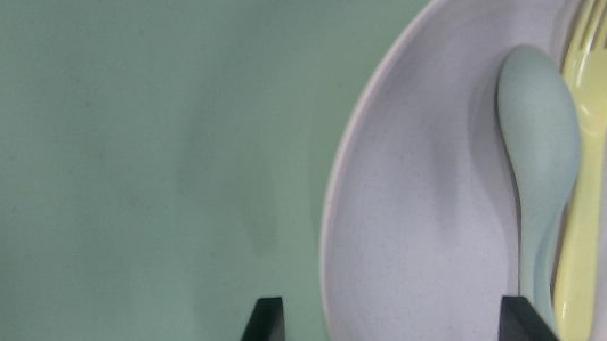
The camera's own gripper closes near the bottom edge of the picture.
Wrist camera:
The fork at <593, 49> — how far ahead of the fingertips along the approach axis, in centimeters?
6.4 cm.
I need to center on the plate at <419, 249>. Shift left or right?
Right.
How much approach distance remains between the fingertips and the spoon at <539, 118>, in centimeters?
4.2 cm.
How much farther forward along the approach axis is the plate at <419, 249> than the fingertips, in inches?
1.6 in.
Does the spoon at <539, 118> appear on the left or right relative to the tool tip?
Right.
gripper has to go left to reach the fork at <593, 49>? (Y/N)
N.
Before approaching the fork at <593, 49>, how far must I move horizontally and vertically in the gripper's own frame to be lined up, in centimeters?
7.8 cm to the right, 8.3 cm up.
